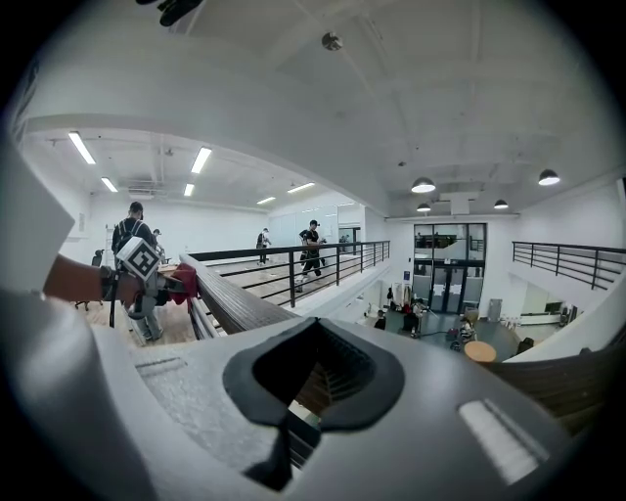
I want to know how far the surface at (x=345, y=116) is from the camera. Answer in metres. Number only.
2.45

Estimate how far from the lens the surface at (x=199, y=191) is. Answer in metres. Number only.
4.83

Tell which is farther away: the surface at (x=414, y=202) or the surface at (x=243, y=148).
surface at (x=414, y=202)

